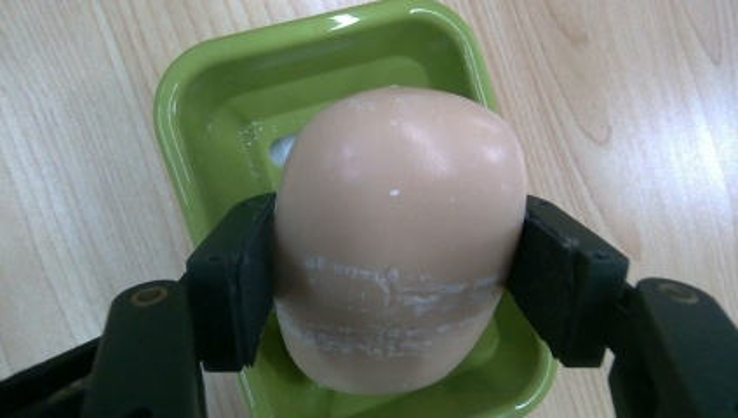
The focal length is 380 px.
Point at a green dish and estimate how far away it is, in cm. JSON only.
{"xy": [248, 86], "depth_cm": 11.3}
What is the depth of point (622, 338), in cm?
6.8
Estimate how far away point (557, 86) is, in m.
0.154
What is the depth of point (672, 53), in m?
0.162
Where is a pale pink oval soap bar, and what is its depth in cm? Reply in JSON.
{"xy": [401, 213], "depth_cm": 7.5}
